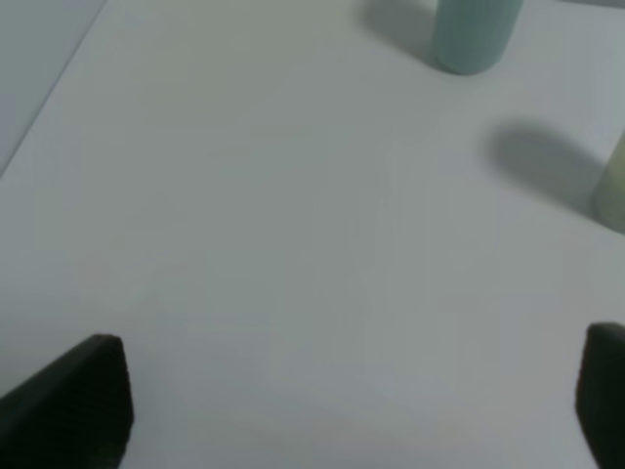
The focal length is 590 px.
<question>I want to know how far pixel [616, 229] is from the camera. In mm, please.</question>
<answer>374 mm.</answer>
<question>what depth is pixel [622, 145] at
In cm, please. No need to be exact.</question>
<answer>36 cm.</answer>
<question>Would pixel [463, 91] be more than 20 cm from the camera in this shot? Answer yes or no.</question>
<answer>Yes.</answer>
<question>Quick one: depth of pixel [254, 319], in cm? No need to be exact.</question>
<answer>33 cm.</answer>
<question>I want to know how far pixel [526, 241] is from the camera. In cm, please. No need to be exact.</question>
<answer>37 cm.</answer>
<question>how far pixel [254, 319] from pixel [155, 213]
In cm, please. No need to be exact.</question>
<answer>10 cm.</answer>
